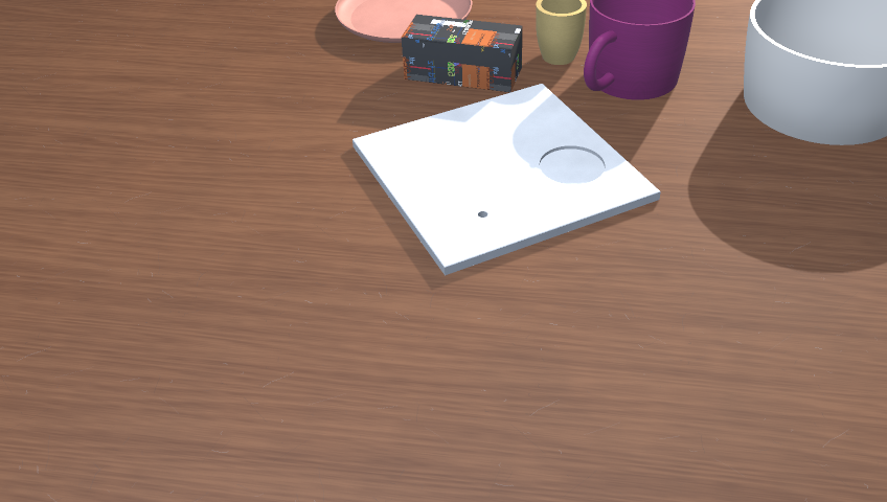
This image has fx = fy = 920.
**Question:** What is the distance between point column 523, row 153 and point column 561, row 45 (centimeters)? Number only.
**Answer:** 15

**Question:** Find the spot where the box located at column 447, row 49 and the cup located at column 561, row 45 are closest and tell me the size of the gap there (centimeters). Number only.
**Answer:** 2

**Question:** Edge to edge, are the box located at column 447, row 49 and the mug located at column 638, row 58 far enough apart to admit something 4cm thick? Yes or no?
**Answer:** yes

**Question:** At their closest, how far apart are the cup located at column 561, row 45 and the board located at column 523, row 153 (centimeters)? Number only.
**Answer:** 4

